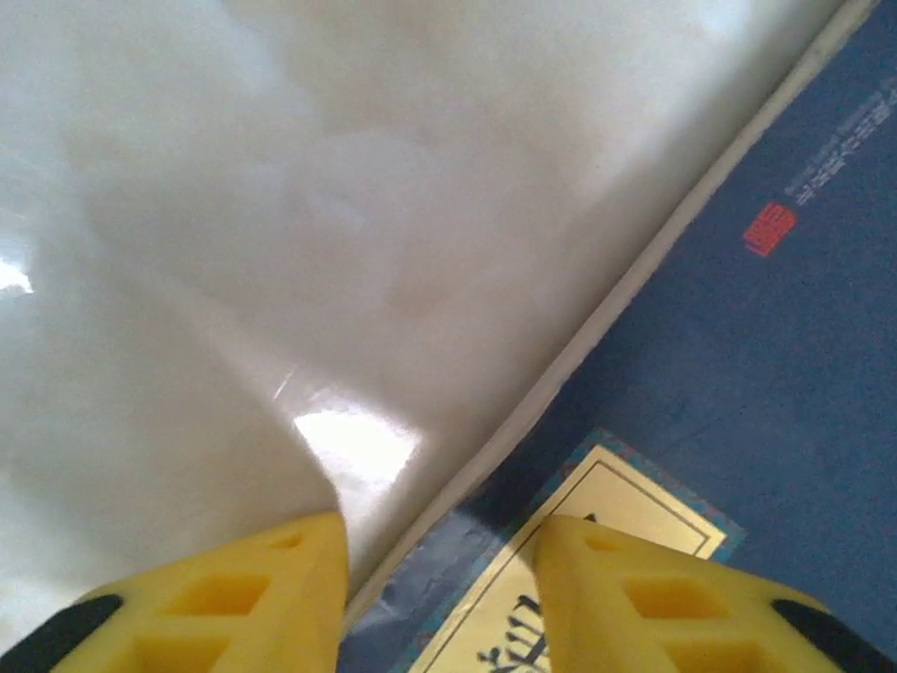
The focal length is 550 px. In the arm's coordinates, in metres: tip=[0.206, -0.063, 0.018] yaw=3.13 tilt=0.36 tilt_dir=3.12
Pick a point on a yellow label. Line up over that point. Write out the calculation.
Yellow label: at (494, 634)
Spot straight below the gripper: (444, 542)
Offset right in the picture: about 0.007 m
Offset up in the picture: about -0.020 m
Picture right, in the arm's axes = (cos(yaw), sin(yaw)) = (cos(3.13), sin(3.13)) = (-1.000, 0.012)
Picture up, in the arm's axes = (-sin(yaw), cos(yaw)) = (-0.012, -1.000)
Move = offset right * picture right + offset up * picture up = 0.007 * (-1.000, 0.012) + (-0.020) * (-0.012, -1.000) = (-0.007, 0.020) m
Goal = tip + move = (0.206, -0.063) + (-0.007, 0.020) = (0.199, -0.043) m
Distance to move = sqrt((-0.007)^2 + 0.020^2) = 0.021 m
Lined up before moving (within 0.02 m)? 0.021 >= 0.02, so no
